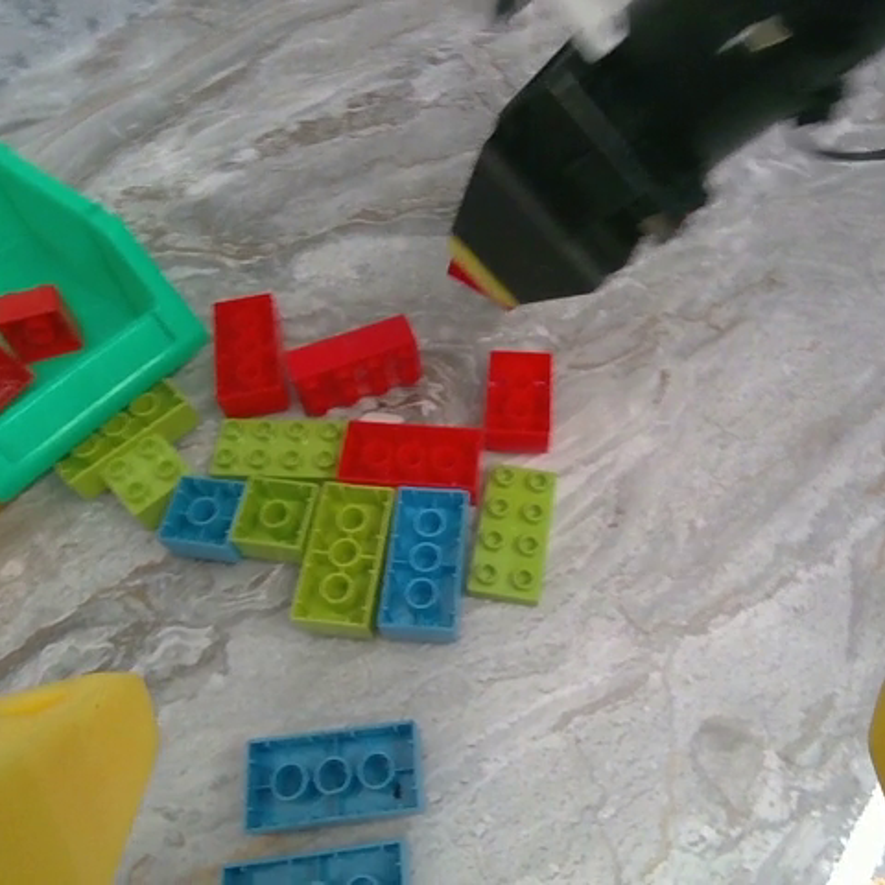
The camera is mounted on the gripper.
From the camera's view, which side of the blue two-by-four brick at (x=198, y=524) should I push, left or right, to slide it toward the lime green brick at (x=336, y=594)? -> left
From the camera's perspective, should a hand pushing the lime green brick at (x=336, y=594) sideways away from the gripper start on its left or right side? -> right
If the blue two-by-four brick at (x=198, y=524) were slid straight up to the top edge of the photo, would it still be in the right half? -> no
